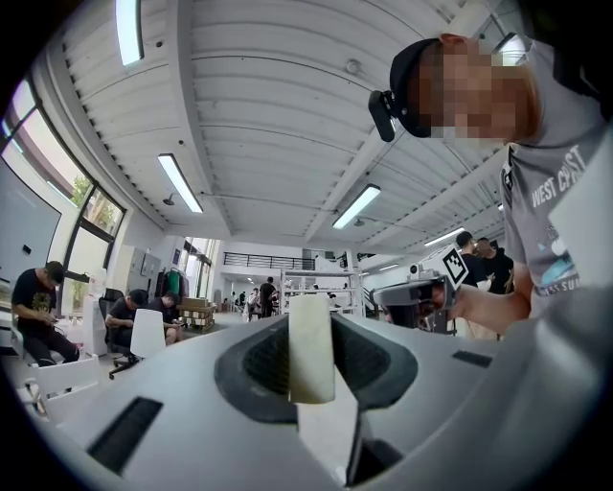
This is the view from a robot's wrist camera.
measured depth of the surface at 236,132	4 feet
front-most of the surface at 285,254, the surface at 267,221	The surface at 267,221
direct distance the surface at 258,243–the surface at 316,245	5 feet
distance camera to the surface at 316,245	13 feet
